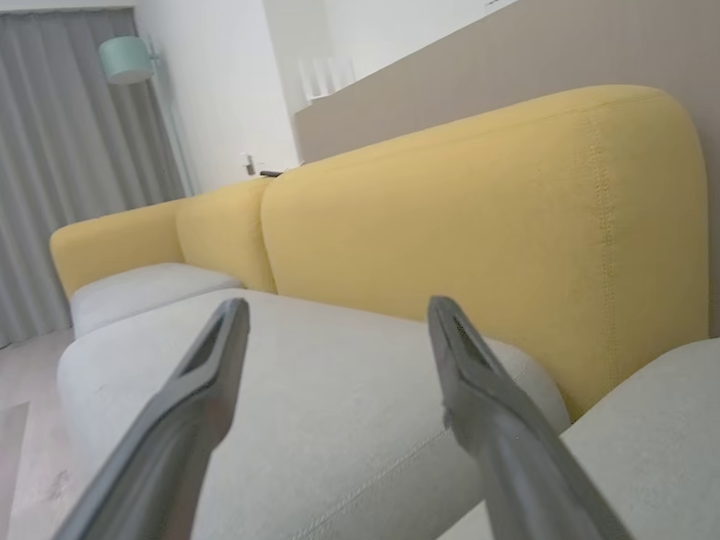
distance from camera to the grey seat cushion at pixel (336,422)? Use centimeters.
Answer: 51.6 cm
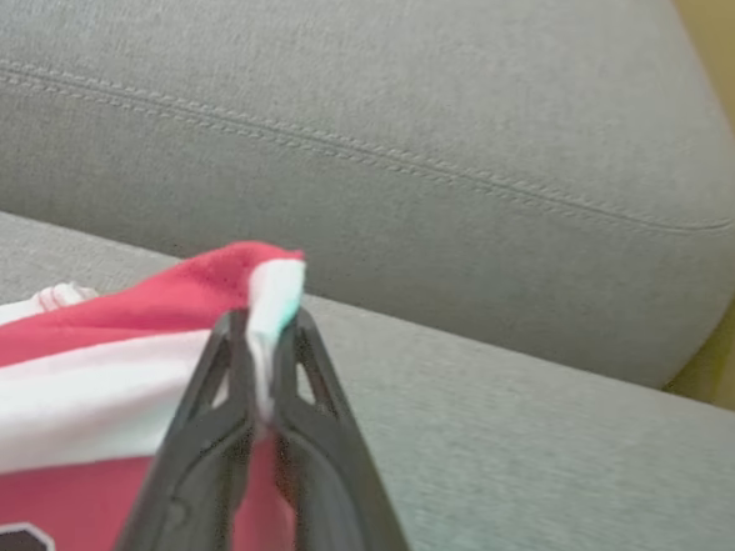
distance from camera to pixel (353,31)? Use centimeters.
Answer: 33.6 cm
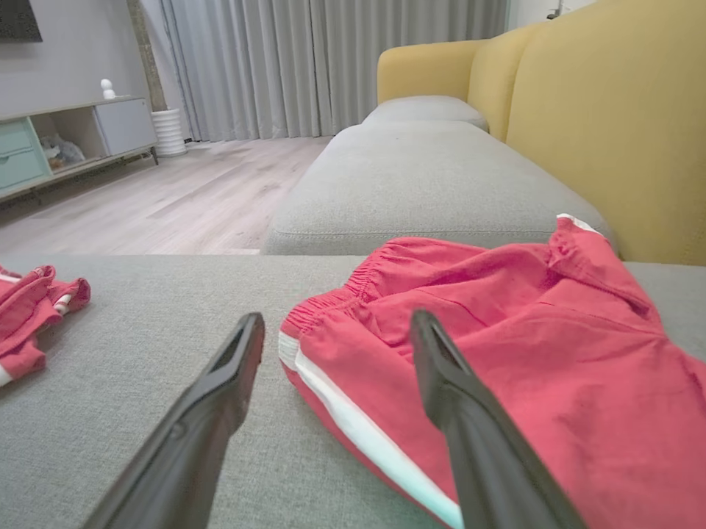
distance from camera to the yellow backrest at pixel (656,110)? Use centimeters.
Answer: 53.2 cm
